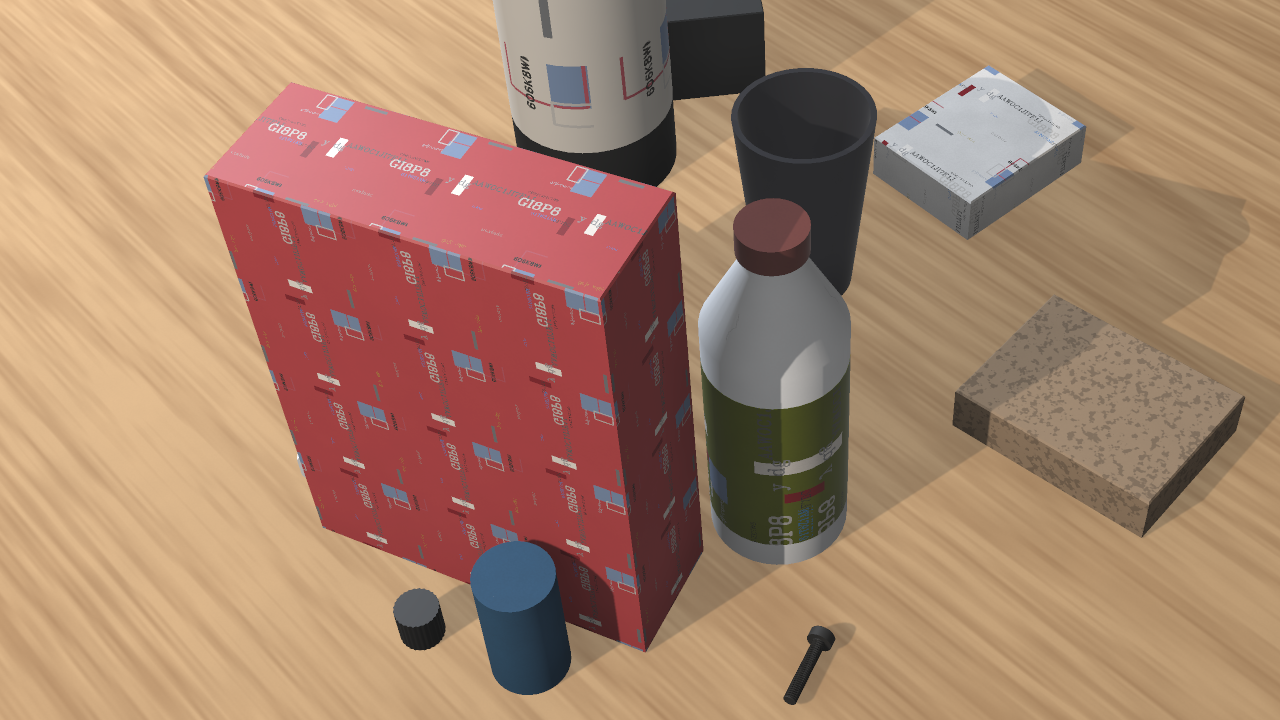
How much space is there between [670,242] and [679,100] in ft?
1.249

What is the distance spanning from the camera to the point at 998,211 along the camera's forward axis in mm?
940

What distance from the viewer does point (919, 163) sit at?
939mm

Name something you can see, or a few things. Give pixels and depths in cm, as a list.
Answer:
- box (1097, 413): 82.1 cm

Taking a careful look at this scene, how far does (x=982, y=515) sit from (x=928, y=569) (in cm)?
4.0

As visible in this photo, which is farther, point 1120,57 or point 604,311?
point 1120,57

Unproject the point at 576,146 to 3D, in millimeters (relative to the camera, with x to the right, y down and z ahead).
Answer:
(-33, -112, 941)

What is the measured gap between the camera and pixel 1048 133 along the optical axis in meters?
0.947

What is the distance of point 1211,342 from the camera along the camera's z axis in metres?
0.879

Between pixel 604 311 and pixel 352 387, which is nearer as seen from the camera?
pixel 604 311

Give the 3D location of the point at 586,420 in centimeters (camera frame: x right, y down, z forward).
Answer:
(-2.0, 2.3, 67.5)

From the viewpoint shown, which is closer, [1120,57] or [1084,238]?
[1084,238]

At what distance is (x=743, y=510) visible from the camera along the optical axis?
2.582 feet

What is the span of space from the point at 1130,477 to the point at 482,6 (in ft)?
1.680

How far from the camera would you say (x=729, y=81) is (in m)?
1.020

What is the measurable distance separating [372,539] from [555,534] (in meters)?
0.119

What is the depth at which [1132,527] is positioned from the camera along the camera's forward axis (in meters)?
0.804

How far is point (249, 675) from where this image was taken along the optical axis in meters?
0.791
